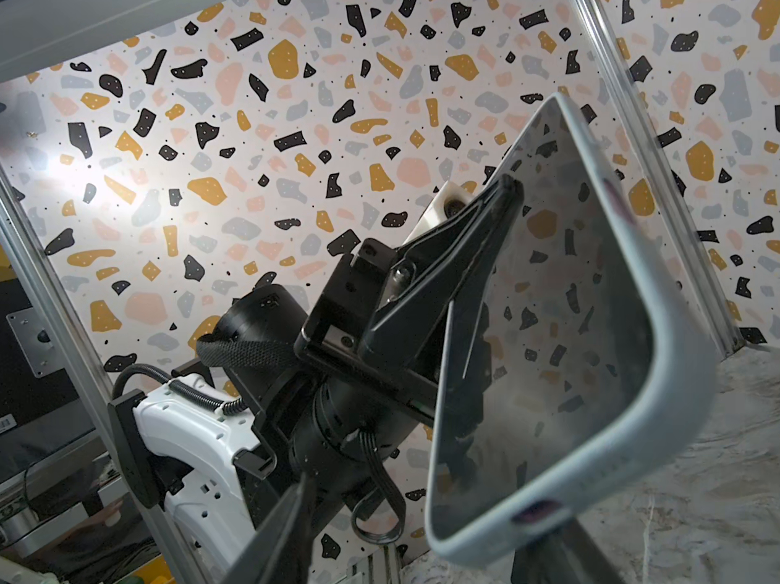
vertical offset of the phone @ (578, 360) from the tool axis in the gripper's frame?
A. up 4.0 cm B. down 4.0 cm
A
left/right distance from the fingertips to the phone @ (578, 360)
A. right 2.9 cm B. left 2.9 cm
A
